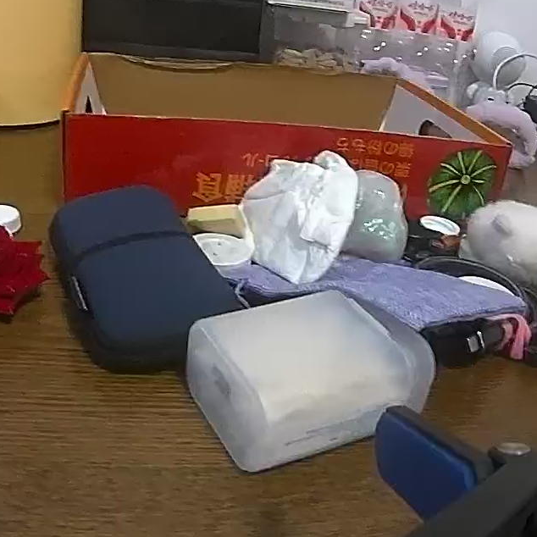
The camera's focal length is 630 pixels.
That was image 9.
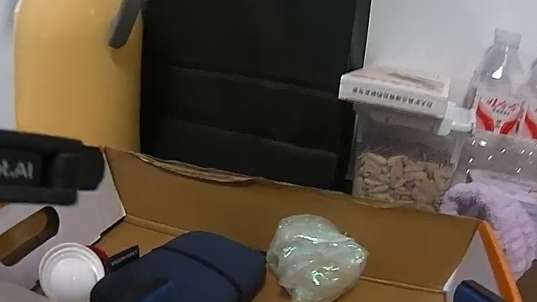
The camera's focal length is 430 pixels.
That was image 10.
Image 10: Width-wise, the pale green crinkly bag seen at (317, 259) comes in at 0.064 m.
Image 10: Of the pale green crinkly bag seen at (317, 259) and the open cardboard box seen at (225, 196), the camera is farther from the open cardboard box.
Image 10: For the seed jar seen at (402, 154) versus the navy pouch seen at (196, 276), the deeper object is the seed jar.
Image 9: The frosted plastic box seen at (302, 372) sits 0.225 m from the camera.
